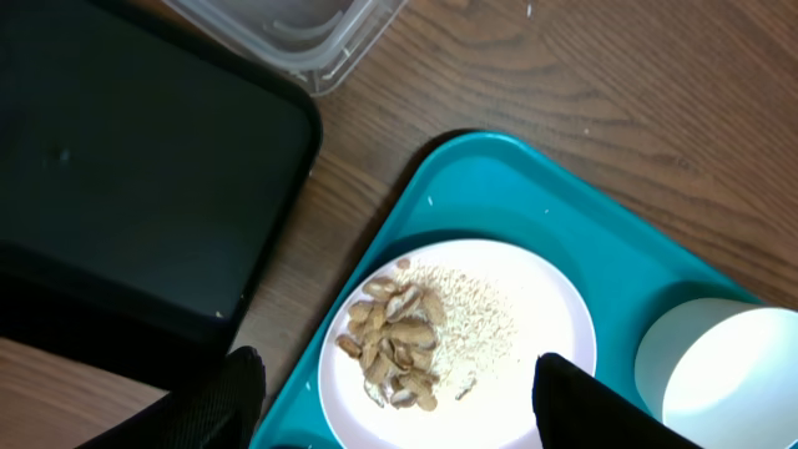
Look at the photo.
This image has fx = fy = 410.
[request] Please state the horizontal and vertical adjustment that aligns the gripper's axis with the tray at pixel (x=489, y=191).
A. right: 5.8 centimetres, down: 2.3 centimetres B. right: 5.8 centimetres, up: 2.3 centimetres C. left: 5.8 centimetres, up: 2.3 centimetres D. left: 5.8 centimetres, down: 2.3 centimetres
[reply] A
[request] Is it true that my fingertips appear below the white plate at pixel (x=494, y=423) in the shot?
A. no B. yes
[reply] A
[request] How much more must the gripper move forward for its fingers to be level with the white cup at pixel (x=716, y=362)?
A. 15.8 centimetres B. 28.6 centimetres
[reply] A
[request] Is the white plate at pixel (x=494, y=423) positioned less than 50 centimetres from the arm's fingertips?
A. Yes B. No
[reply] A
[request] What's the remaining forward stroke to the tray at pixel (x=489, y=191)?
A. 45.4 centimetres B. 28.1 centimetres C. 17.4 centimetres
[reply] C
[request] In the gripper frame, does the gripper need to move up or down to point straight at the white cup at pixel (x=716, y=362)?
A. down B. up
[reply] A
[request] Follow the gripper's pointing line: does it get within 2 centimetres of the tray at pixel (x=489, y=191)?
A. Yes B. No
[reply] B
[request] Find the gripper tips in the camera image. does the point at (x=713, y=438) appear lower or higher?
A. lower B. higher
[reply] A
